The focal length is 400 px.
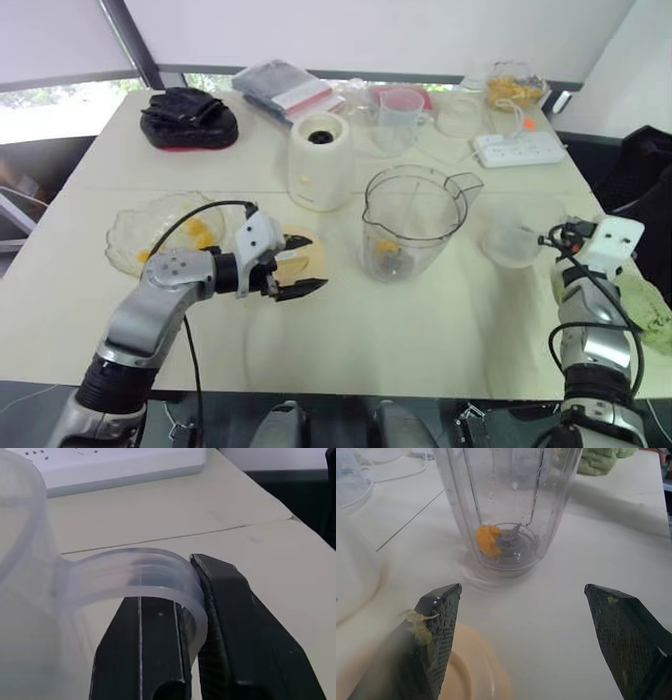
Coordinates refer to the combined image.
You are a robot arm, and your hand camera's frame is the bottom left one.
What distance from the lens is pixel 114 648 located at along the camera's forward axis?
0.219 feet

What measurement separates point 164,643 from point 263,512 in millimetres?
284

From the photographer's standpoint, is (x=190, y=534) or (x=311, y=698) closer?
(x=311, y=698)

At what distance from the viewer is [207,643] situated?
75mm

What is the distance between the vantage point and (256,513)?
33.1cm

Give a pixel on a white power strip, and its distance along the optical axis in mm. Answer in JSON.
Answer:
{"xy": [105, 450], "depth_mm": 345}

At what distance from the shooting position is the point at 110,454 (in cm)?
34.0

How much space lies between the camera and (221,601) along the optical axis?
0.075 meters

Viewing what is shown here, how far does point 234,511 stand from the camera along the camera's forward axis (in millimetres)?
330

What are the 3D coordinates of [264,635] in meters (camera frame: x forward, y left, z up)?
(0.070, -0.016, -0.010)

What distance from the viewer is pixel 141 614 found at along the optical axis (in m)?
0.073

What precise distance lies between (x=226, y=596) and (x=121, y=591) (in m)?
0.020

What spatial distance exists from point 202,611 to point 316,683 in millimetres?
21

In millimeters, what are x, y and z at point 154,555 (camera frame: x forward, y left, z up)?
(84, 3, 4)

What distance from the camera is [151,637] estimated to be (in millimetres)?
68

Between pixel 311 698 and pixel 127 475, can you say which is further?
pixel 127 475
